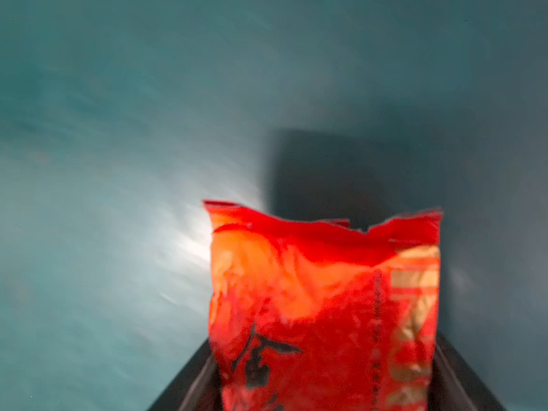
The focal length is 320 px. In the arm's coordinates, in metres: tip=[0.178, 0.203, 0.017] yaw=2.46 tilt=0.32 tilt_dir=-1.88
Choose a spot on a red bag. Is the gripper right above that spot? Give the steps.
Red bag: at (325, 299)
Where the gripper would land: (318, 352)
Offset right in the image ~ 0.004 m
Offset up in the image ~ 0.028 m
Image right, in the arm's axes = (cos(yaw), sin(yaw)) = (cos(2.46), sin(2.46)) = (-0.777, 0.630)
Image up, in the arm's axes = (-sin(yaw), cos(yaw)) = (-0.630, -0.777)
Move = offset right * image right + offset up * image up = 0.004 * (-0.777, 0.630) + 0.028 * (-0.630, -0.777) = (-0.021, -0.019) m
Goal = tip + move = (0.178, 0.203) + (-0.021, -0.019) = (0.157, 0.184) m
Length of the move = sqrt((-0.021)**2 + (-0.019)**2) = 0.028 m
Lined up (within 0.02 m)? 0.028 >= 0.02, so no
